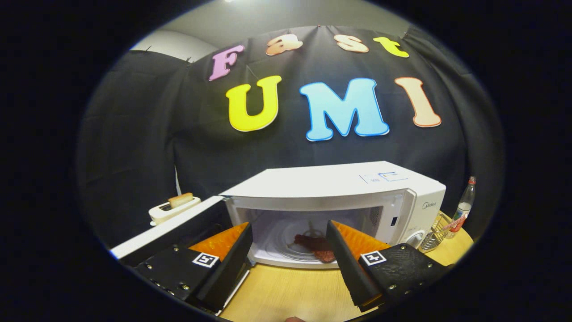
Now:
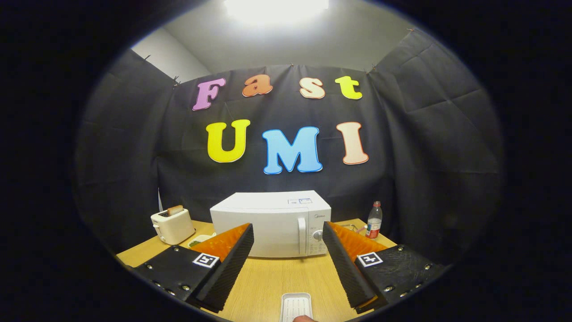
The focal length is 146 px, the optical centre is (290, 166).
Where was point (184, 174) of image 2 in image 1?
[202, 152]
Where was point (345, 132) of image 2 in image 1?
[407, 87]
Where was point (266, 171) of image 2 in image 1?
[310, 136]
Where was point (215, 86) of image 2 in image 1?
[233, 53]
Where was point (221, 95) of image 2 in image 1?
[241, 59]
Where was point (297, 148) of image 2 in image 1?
[352, 104]
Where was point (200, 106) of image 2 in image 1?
[217, 75]
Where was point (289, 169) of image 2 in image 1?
[344, 132]
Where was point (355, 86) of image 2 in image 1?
[397, 46]
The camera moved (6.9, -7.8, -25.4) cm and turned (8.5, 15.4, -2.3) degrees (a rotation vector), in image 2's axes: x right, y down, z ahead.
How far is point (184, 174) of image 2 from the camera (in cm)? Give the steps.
In image 1: (202, 152)
Lens distortion: too large to triangulate
Depth ≈ 82.6 cm
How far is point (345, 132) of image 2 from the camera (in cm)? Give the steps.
In image 1: (407, 87)
Lens distortion: too large to triangulate
Depth ≈ 83.1 cm
